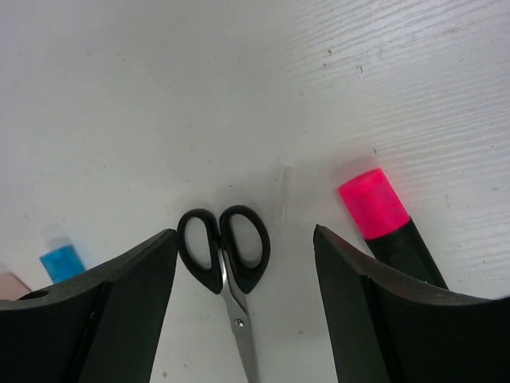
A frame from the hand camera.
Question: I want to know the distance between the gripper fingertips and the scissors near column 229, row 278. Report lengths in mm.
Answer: about 77 mm

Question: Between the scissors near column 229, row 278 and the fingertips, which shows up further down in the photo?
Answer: the scissors near column 229, row 278

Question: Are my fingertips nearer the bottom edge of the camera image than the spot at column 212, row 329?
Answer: no

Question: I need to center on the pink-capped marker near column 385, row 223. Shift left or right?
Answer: right

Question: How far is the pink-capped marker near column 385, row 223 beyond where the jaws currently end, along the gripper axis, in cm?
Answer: about 1.4 cm

